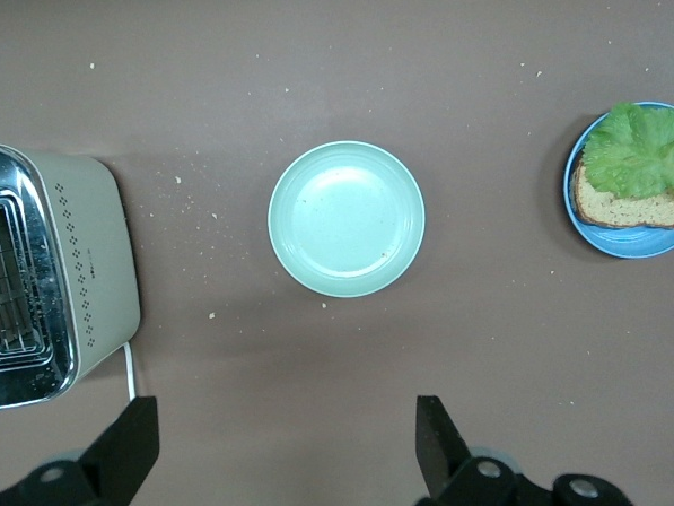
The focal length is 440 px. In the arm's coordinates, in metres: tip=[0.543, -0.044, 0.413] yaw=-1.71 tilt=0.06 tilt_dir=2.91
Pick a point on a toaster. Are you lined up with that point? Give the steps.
Toaster: at (40, 228)
Going straight down, the gripper lands at: (310, 241)
Error right in the picture: about -0.241 m
Error up in the picture: about 0.043 m
Picture right, in the arm's axes = (cos(yaw), sin(yaw)) = (cos(-1.71), sin(-1.71)) = (-0.139, -0.990)
Picture up, in the arm's axes = (-sin(yaw), cos(yaw)) = (0.990, -0.139)
Move = error right * picture right + error up * picture up = -0.241 * (-0.139, -0.990) + 0.043 * (0.990, -0.139) = (0.076, 0.233) m
Target = tip + move = (0.543, -0.044) + (0.076, 0.233) = (0.619, 0.189) m
Length of the move = sqrt(0.076^2 + 0.233^2) = 0.245 m
Lined up (within 0.02 m)? 0.245 >= 0.02, so no
